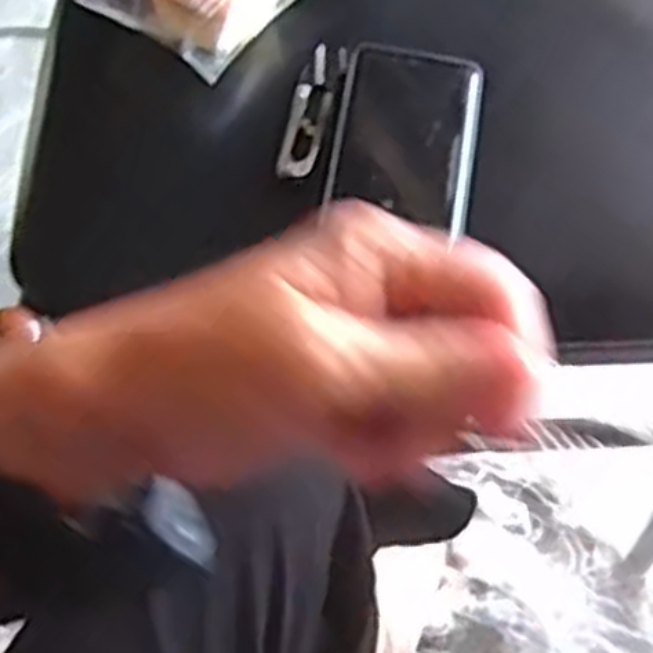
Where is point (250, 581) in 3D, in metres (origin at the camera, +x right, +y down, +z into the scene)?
(-0.032, 0.109, 0.463)

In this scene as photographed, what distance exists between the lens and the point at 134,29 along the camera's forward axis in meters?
0.641

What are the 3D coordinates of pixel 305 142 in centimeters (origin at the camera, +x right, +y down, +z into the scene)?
(-1.1, -10.2, 60.9)

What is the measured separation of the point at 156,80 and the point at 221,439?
40.5 cm

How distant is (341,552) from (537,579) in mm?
388

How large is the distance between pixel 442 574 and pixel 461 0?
0.462m

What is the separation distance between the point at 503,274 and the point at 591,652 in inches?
26.32

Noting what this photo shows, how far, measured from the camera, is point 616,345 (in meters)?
0.601

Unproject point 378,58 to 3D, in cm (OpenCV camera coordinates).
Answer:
(3.0, -15.2, 62.4)

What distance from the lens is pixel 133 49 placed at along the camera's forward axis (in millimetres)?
650

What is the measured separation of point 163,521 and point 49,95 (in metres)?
0.375

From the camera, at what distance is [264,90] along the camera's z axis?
0.669 metres

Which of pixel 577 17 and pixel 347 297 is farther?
pixel 577 17

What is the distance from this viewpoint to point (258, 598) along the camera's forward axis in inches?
18.35

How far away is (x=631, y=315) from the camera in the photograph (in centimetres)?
59.8

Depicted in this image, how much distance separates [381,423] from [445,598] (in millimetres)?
655

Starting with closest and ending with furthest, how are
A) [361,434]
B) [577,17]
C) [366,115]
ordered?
[361,434] → [366,115] → [577,17]

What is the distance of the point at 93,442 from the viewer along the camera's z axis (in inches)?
11.09

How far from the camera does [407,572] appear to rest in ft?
2.909

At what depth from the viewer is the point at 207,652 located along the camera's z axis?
1.465 feet

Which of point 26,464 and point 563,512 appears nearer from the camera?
point 26,464

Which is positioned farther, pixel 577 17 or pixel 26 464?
pixel 577 17

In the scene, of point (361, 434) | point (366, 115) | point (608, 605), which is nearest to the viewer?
point (361, 434)
